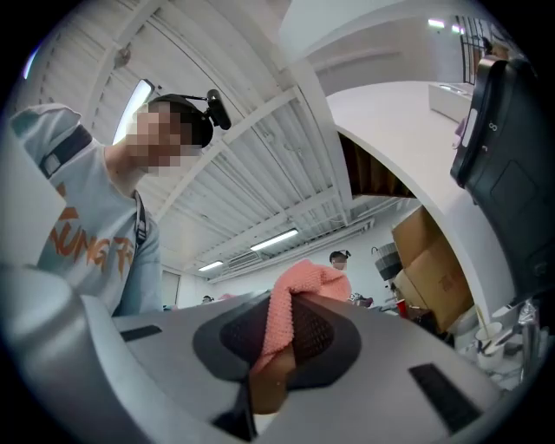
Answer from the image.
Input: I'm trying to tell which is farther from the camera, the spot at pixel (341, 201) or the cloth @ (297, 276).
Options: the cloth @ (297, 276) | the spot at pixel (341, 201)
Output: the spot at pixel (341, 201)
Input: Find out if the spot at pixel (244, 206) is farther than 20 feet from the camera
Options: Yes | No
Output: No
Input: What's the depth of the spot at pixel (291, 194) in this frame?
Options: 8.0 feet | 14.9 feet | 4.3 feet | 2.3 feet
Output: 8.0 feet
